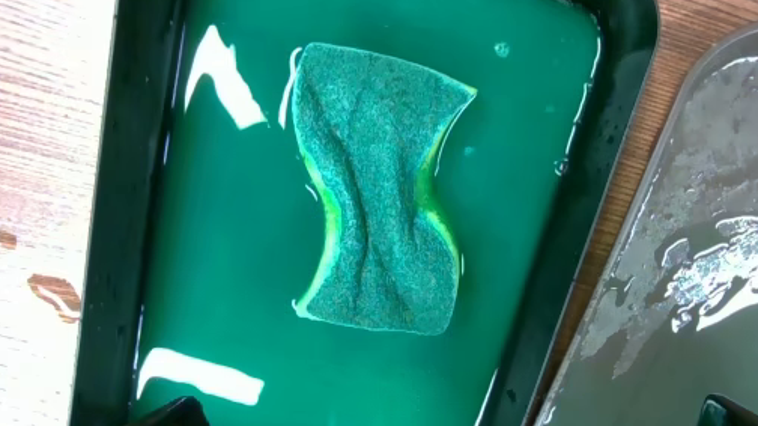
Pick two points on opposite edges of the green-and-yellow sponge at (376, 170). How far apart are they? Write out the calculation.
Actual span ≈ 10.8 cm
Opposite edges: (363, 327), (387, 55)
Span in the image = sqrt((387 - 363)^2 + (327 - 55)^2) = 273 px
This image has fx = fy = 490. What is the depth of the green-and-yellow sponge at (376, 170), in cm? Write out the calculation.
Depth = focal length * actual span / span in the image = 490 * 10.8 / 273 = 19.4 cm
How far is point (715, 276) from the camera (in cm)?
25.3
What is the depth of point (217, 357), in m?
0.233
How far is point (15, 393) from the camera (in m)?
0.230
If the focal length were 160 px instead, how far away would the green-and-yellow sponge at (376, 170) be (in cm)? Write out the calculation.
Depth = focal length * actual span / span in the image = 160 * 10.8 / 273 = 6.3 cm
